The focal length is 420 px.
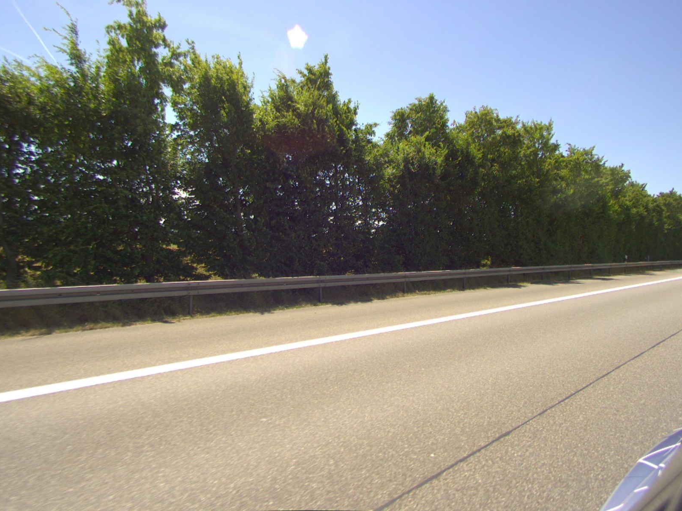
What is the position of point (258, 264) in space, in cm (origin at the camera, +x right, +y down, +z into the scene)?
(-278, 28, 1400)

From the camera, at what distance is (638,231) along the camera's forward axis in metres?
45.8

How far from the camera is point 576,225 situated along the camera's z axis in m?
32.6

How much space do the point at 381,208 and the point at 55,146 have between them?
40.9ft

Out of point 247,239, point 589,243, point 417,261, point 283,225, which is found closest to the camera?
point 247,239

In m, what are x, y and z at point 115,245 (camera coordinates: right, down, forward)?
(-6.33, -0.25, 11.49)

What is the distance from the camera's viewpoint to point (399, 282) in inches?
697

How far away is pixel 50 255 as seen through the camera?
957 cm

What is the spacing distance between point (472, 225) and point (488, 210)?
2.28 metres

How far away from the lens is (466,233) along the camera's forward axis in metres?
22.4

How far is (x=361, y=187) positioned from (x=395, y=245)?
11.5 ft

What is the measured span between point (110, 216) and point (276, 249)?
5241 mm

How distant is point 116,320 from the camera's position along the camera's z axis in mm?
9242

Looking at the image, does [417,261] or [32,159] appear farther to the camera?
[417,261]

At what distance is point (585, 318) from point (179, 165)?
11446mm

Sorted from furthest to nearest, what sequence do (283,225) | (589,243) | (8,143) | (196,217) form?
1. (589,243)
2. (283,225)
3. (196,217)
4. (8,143)

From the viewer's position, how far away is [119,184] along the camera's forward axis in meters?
10.6

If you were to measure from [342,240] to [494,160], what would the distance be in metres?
12.1

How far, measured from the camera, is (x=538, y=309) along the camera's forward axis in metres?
10.9

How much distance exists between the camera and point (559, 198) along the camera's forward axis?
30.3m

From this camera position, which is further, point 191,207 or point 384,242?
point 384,242

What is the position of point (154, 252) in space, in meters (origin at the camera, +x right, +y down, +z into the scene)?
(-5.38, -0.09, 11.84)

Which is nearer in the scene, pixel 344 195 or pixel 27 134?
pixel 27 134
